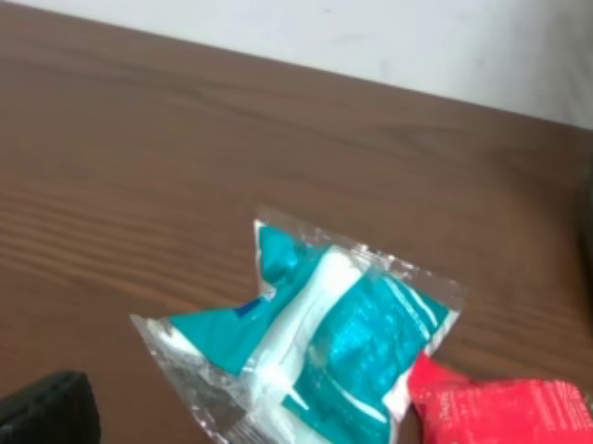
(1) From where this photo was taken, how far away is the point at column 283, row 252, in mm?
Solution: 309 mm
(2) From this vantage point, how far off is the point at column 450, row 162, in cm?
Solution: 49.0 cm
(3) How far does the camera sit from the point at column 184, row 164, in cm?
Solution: 44.9 cm
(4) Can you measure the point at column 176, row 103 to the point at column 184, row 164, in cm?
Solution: 9.3 cm
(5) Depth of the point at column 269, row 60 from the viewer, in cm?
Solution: 61.6 cm
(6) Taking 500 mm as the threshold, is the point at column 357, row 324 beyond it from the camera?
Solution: no
